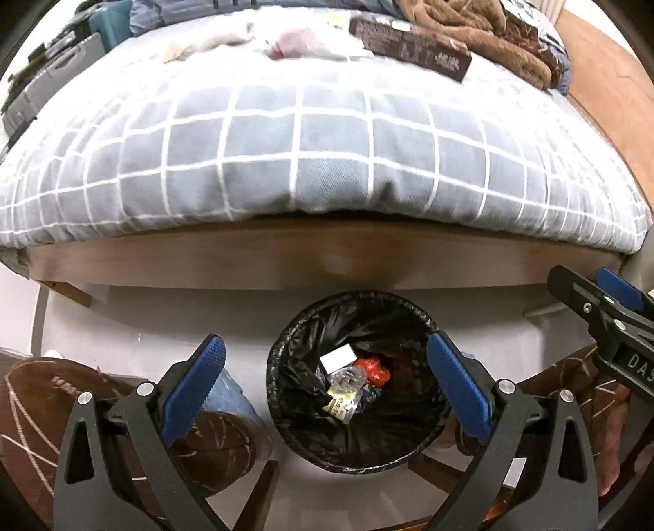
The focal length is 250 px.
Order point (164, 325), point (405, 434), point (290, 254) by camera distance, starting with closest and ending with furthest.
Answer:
point (290, 254) < point (405, 434) < point (164, 325)

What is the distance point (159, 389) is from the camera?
64 millimetres

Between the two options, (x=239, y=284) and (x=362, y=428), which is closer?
(x=239, y=284)

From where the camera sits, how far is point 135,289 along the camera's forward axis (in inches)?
23.32

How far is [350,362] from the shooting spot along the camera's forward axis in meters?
0.508

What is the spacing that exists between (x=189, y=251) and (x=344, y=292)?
227mm

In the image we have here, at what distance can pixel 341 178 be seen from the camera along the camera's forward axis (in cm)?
14.7

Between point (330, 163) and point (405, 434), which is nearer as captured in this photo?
point (330, 163)

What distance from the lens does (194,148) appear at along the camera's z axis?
14.1cm

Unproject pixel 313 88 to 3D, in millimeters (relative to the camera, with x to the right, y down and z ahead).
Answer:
(-8, -134, 153)

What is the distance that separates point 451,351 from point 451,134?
153 mm

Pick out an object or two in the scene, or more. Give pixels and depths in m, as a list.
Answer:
- red wrapper (373, 370): 0.506 m
- white card (337, 358): 0.509 m
- trash bin (356, 384): 0.483 m

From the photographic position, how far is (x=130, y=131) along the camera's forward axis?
0.135 meters

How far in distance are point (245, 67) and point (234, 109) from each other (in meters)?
0.068

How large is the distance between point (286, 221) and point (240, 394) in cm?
45.5

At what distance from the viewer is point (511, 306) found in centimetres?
65.2

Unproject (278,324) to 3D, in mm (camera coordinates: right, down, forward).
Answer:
(-113, 137, 591)

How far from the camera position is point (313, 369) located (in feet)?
1.540
